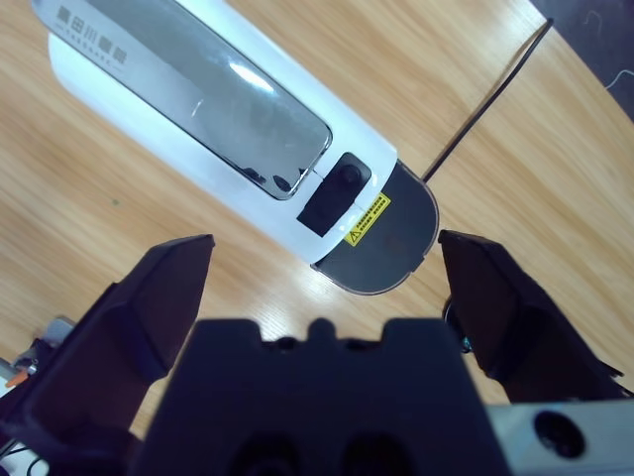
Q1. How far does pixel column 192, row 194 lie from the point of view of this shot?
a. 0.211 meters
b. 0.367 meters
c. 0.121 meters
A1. b

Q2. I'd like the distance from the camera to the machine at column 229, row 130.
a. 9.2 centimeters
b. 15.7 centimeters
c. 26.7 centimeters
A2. b

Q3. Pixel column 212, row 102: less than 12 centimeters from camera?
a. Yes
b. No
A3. b

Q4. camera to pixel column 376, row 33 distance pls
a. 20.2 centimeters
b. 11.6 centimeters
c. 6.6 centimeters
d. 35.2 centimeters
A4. d

